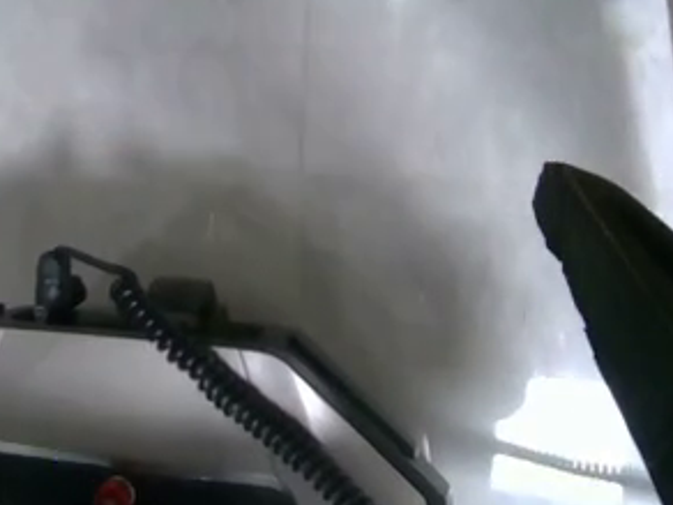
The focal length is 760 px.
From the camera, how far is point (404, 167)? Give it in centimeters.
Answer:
Maybe 73.6 centimeters.
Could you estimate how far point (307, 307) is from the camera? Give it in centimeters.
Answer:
Depth: 76.7 centimeters.
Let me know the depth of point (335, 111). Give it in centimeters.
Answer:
Roughly 72.6 centimeters from the viewpoint.
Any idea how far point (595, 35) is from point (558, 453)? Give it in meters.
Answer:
I get 0.397 meters.
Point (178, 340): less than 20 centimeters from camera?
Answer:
No
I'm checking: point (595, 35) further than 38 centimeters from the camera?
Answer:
Yes
